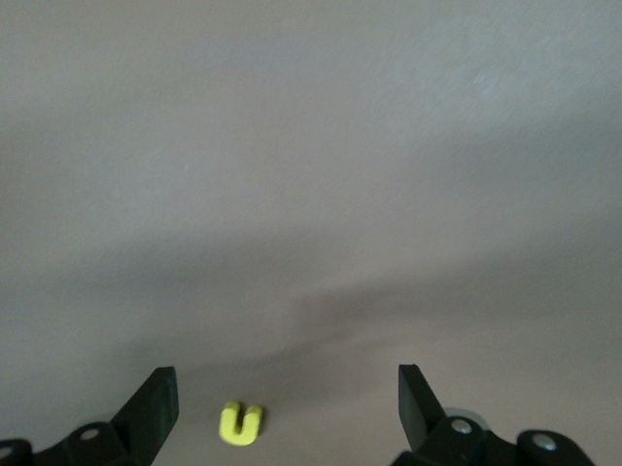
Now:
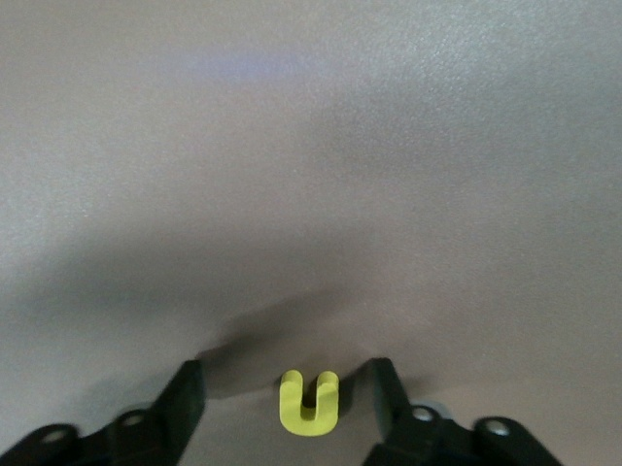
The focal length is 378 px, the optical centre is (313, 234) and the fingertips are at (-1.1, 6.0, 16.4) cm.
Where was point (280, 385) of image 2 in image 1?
[222, 410]
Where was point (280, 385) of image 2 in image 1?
[222, 410]
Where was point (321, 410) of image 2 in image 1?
[246, 429]
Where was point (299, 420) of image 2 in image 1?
[232, 434]
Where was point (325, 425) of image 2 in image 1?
[248, 439]
